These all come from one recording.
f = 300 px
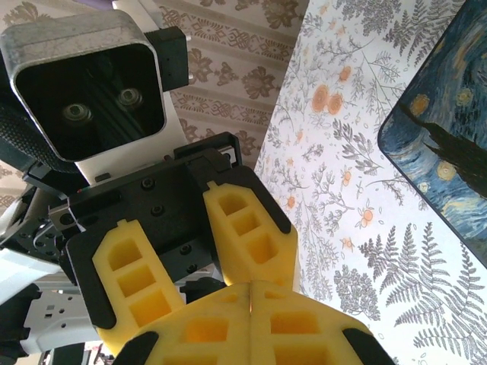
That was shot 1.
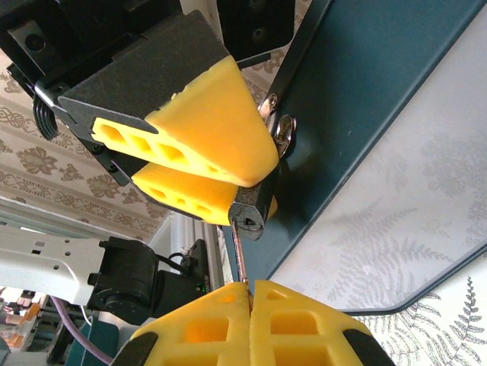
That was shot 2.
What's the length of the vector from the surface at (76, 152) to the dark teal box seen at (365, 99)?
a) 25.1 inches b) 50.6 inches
a
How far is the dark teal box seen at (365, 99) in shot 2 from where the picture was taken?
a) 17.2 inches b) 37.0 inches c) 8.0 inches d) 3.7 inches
d
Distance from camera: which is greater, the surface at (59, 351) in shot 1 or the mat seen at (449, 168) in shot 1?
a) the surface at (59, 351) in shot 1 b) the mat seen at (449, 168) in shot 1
a
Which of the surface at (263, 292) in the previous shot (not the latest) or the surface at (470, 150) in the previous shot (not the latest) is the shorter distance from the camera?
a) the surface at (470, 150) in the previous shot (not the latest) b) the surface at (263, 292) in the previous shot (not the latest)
b
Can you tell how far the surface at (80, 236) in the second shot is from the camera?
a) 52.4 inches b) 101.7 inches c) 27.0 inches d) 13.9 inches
c
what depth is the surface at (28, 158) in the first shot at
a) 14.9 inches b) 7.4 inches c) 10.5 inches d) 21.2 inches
b
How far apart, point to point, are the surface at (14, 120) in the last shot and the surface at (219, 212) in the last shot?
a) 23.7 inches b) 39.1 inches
a
